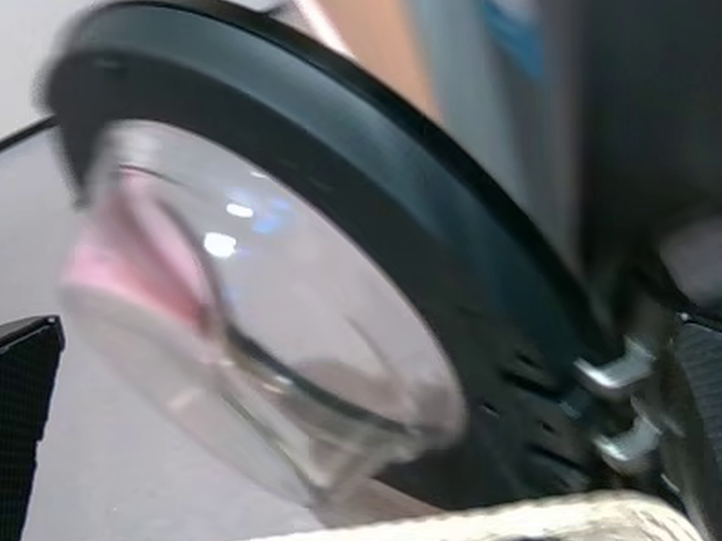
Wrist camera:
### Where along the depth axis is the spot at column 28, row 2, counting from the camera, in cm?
approx. 164.1 cm

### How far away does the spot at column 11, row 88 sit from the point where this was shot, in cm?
approx. 177.4 cm

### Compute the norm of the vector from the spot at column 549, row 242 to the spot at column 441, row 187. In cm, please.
approx. 5.7 cm

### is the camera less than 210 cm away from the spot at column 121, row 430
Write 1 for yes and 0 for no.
1

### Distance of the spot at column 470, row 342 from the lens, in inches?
approx. 14.0 in

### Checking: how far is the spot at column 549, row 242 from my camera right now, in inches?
approx. 12.9 in

